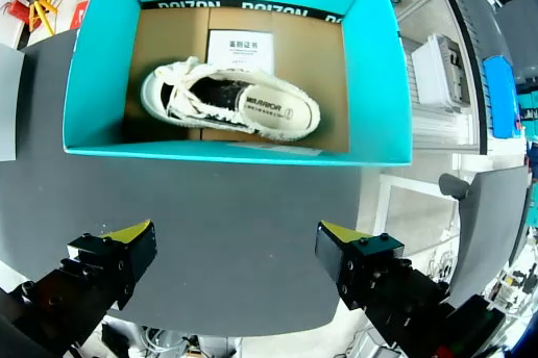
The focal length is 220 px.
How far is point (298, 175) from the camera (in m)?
0.348
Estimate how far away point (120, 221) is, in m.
0.349
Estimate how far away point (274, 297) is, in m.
0.354
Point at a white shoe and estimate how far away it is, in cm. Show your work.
Position in the image: (189, 94)
Endpoints: (226, 129), (235, 68)
Apparent span = sqrt((235 - 226)^2 + (129 - 68)^2) = 62 px
Real span: about 7.8 cm
Distance = focal length * real span / apparent span = 220 * 7.8 / 62 = 27.7 cm
